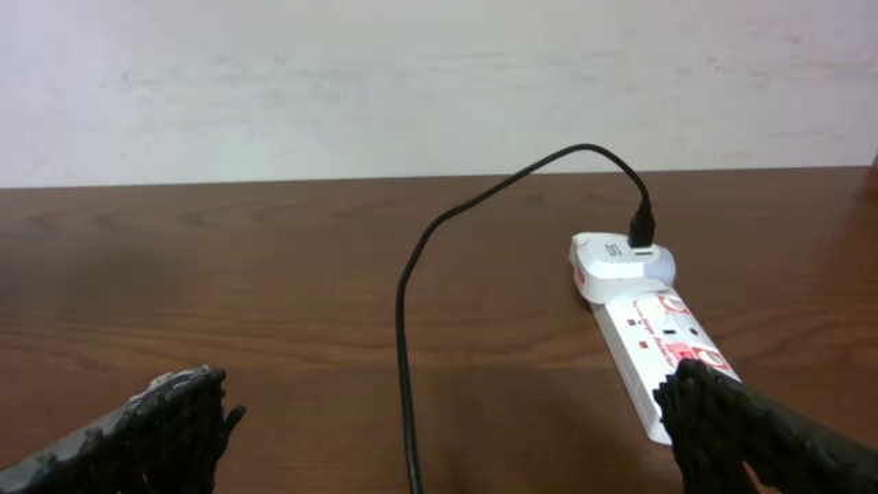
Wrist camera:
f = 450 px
Input: Robot, how far forward along the tool axis is the white adapter @ <623, 275> from your fingertips? [inches]
Output: 8.5 in.
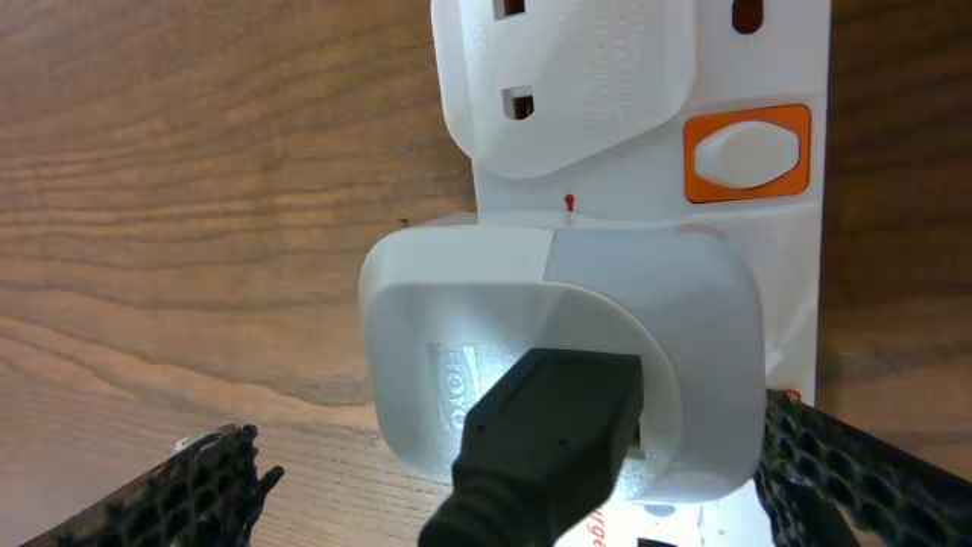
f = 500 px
Input: Robot, how far forward along the tool axis is the white adapter @ <635, 107> from your fingertips? [inches]
Output: 0.8 in.
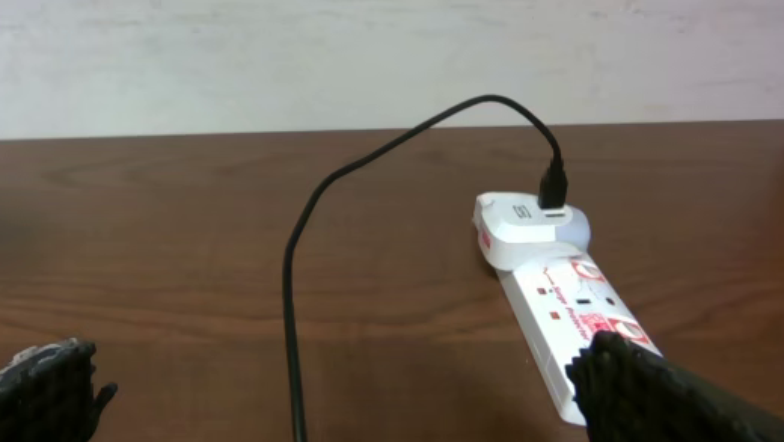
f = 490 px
Input: Robot, how far forward along the tool axis is the white adapter @ <532, 239> from your fingertips? [inches]
Output: 8.5 in.
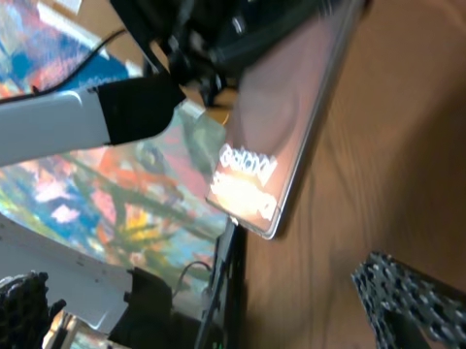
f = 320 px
Input: Robot, how far forward along the tool axis is the phone @ <287, 83> from your fingertips? [inches]
Output: 3.7 in.
